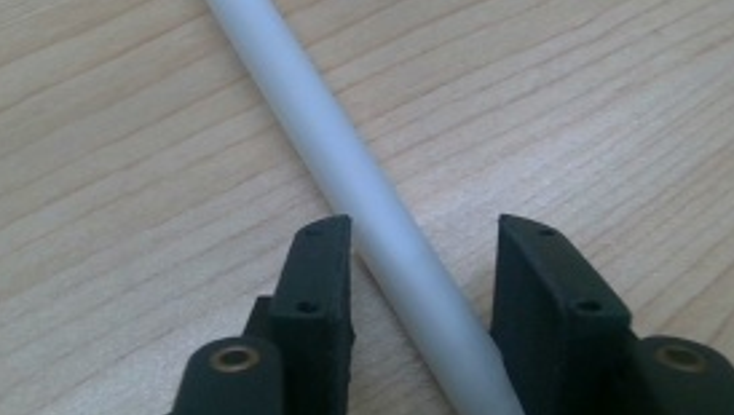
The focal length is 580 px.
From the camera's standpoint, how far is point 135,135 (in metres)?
0.129

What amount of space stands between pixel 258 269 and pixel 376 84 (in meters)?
0.050

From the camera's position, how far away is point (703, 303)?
0.394 feet

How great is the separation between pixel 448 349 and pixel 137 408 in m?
0.062

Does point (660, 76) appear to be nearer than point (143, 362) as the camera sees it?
No

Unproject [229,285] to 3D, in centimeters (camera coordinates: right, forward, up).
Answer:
(-2.8, 11.8, -1.6)

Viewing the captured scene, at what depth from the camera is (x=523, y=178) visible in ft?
0.422

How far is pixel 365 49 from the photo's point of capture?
13.8cm

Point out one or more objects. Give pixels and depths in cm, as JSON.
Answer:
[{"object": "rod", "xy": [387, 234], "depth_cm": 10.6}]

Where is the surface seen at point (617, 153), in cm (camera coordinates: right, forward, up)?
(5.6, 13.1, 1.2)

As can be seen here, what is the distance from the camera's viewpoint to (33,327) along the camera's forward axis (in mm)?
114

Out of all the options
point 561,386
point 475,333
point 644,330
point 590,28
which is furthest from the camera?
point 590,28

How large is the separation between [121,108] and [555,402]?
0.109 m

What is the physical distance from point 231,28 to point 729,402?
4.56 inches

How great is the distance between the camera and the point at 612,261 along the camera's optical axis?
0.403 ft

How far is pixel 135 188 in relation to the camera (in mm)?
125

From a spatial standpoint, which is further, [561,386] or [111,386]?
[111,386]

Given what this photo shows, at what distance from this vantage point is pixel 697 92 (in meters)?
0.136
